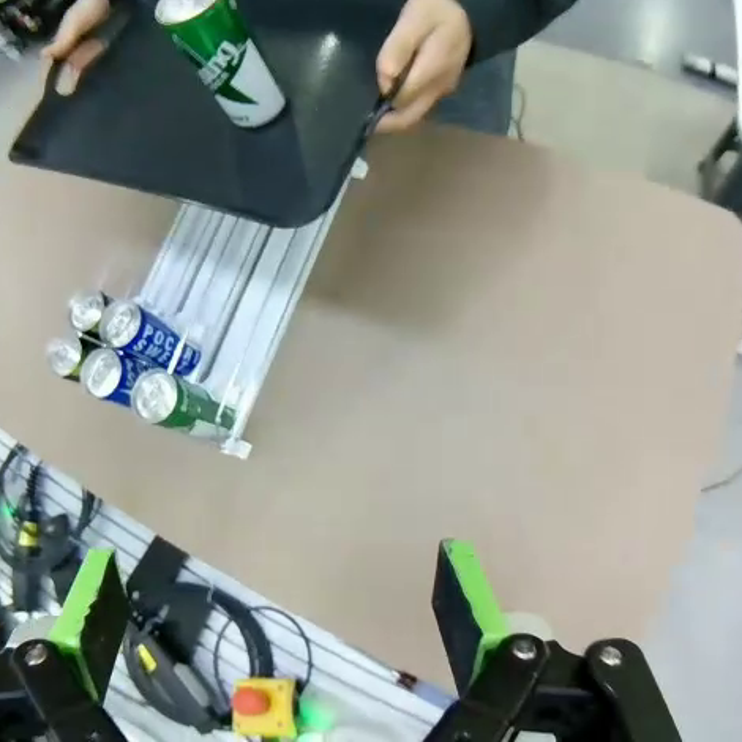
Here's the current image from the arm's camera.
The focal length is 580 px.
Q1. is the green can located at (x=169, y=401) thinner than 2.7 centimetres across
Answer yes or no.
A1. No.

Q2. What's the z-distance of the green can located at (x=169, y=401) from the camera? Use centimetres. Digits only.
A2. 52.6

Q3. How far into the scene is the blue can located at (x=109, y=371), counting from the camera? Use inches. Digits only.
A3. 21.9

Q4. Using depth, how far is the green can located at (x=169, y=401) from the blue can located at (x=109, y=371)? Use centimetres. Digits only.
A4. 8.0

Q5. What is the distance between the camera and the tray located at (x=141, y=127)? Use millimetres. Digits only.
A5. 513

